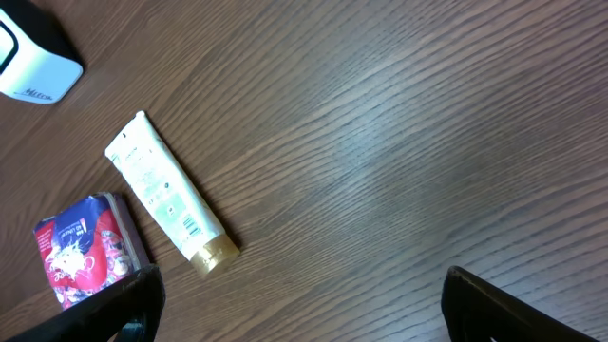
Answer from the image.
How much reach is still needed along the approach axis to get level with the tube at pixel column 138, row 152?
Roughly 26.7 cm ahead of the tips.
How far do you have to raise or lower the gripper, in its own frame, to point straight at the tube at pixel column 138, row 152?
It's 6.2 cm down in the gripper's frame.
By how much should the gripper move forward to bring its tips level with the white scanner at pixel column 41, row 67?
The white scanner at pixel column 41, row 67: 31.4 cm.
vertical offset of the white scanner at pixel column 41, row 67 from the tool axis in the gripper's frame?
It's 3.0 cm up.
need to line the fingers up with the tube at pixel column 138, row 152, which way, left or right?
Left, that's it.
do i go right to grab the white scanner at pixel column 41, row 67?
nope
